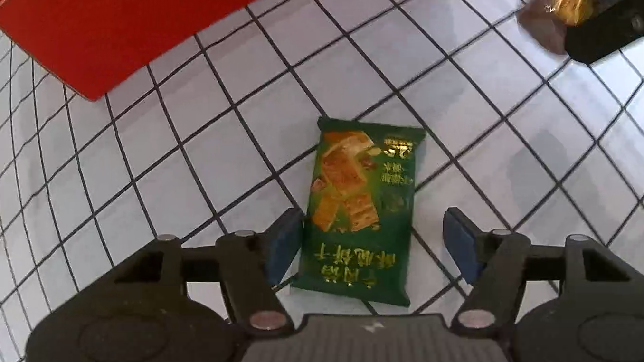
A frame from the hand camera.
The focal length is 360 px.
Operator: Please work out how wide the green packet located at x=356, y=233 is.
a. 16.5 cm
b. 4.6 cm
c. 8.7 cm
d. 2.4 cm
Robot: b. 4.6 cm
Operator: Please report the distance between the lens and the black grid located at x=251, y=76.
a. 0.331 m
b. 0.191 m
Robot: b. 0.191 m
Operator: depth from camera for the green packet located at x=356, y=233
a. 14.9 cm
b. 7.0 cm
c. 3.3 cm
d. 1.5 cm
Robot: a. 14.9 cm
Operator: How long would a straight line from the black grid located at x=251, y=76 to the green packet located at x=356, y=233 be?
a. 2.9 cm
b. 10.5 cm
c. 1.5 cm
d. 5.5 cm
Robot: b. 10.5 cm
